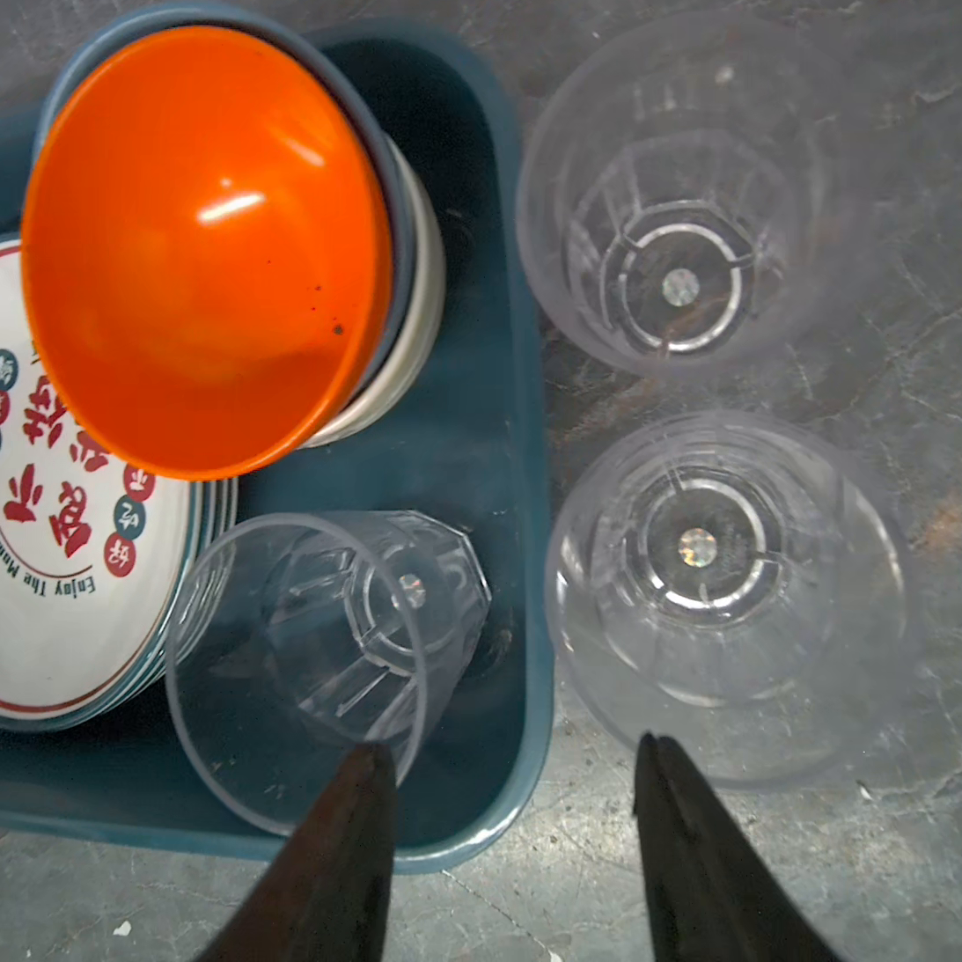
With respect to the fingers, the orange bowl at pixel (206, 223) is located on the left.
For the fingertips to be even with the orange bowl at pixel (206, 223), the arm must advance 132 millimeters.
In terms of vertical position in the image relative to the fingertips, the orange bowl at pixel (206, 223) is further up.
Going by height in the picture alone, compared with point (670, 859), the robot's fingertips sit higher.
